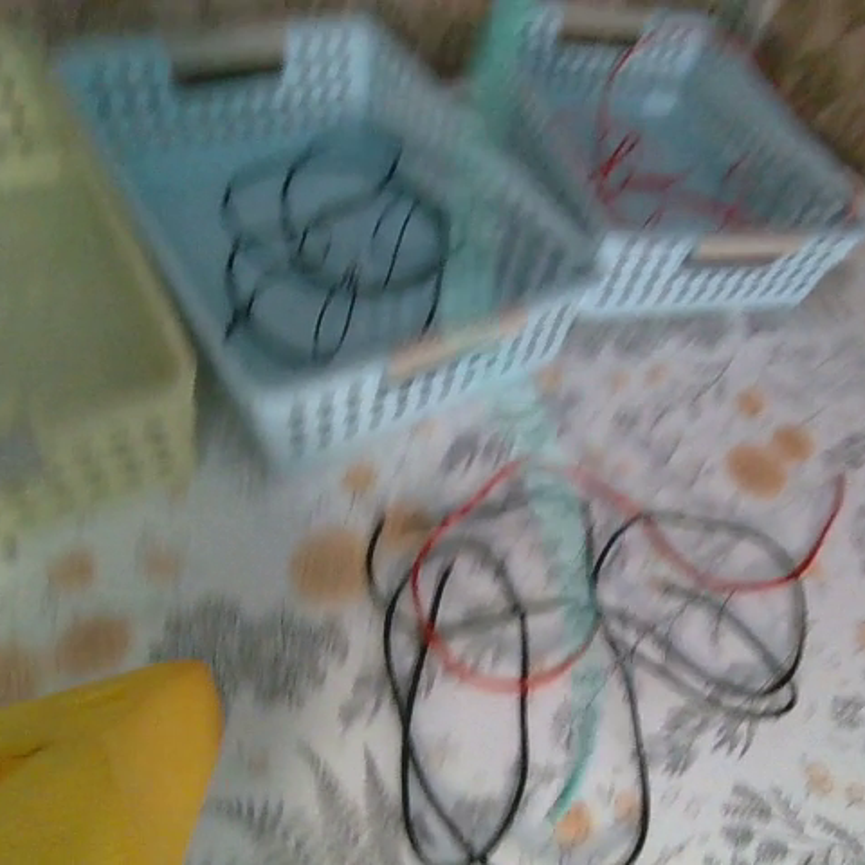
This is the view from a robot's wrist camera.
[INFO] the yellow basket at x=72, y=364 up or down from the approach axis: down
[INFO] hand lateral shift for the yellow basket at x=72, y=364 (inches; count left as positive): +10.0
